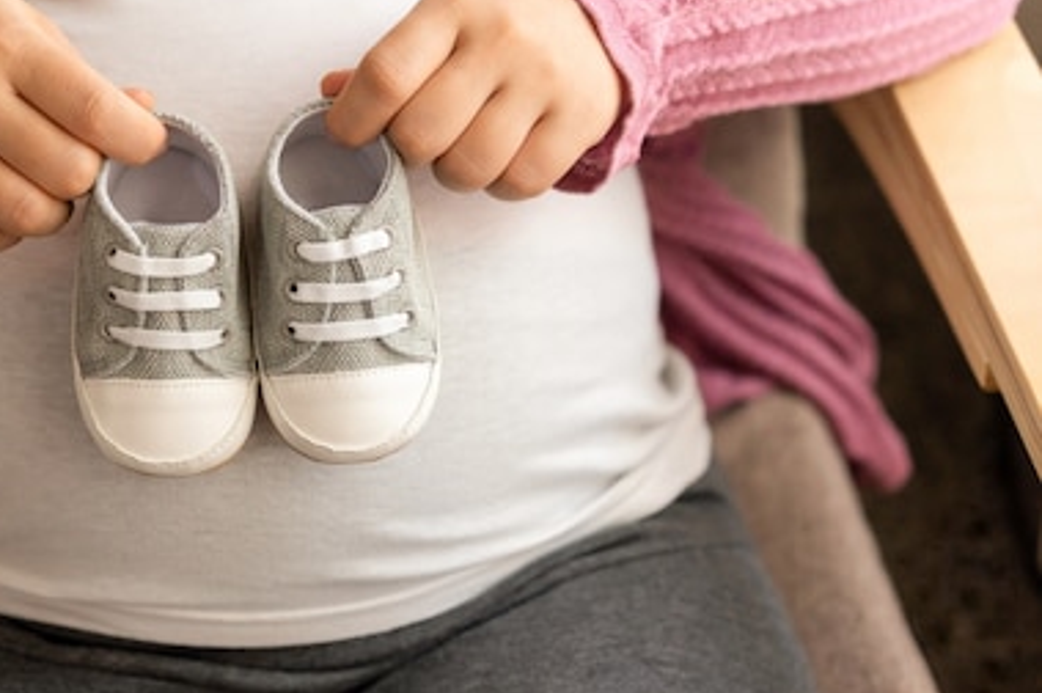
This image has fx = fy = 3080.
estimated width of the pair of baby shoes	108mm
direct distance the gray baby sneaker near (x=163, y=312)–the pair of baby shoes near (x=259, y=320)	38mm
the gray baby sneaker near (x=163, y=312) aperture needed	52mm
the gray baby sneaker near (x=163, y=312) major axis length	109mm
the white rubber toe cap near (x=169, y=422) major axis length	51mm
